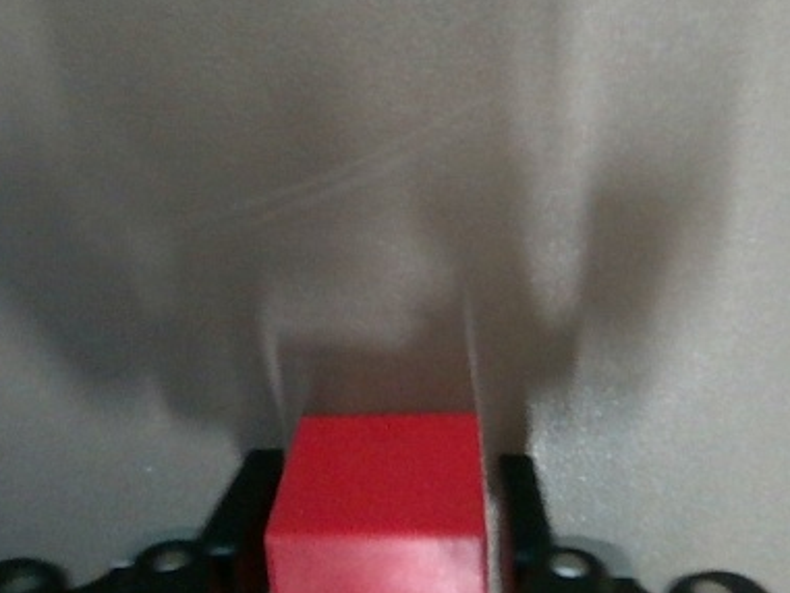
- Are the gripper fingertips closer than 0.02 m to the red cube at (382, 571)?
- No.
